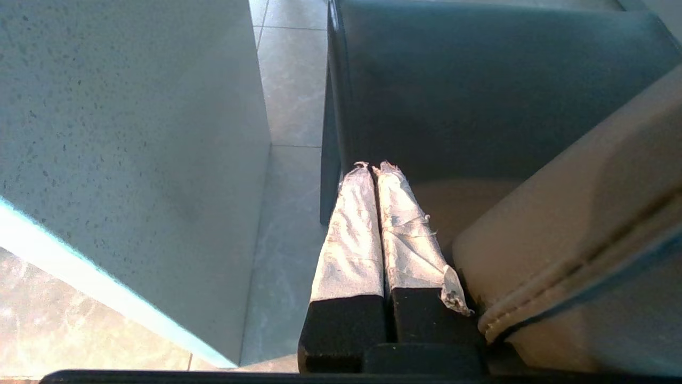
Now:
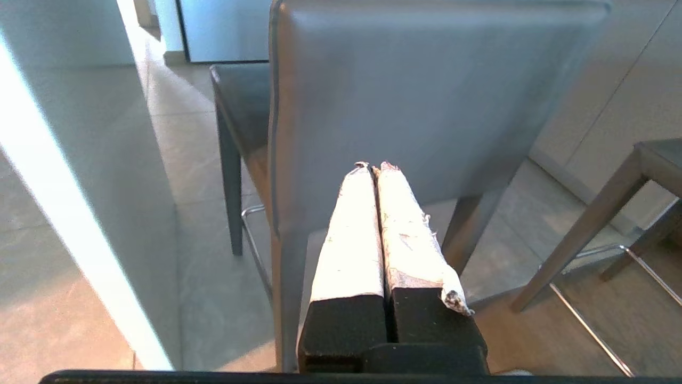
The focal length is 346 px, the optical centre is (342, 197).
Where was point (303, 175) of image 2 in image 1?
out of view
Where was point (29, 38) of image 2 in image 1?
out of view
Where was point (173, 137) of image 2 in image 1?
[285, 58]
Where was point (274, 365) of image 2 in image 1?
hidden
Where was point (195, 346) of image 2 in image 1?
[259, 322]
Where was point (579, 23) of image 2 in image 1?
out of view
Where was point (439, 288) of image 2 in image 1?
on the gripper
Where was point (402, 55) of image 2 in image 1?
out of view
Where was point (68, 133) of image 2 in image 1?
[40, 154]
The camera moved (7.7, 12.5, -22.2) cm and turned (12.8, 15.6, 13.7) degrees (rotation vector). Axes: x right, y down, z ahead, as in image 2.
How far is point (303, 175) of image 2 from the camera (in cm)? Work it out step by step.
Same point in image 1: out of view, so can't triangulate
Estimated depth ≈ 35.0 cm
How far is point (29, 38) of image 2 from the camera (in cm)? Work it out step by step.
Same point in image 1: out of view, so can't triangulate
Estimated depth ≈ 30.1 cm
